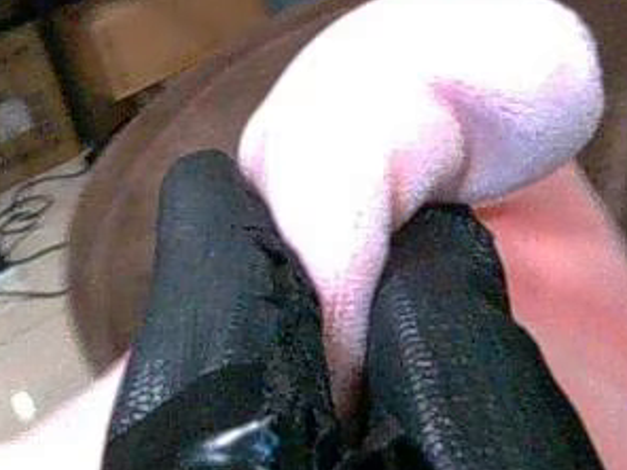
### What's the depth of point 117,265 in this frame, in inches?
The depth is 28.8 in.

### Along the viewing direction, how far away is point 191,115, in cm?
The depth is 73.7 cm.

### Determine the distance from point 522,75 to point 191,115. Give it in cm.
Straight line: 67.3 cm.

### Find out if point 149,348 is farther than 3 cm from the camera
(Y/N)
Y

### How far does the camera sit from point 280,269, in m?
Roughly 0.071 m.

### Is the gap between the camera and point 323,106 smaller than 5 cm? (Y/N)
N

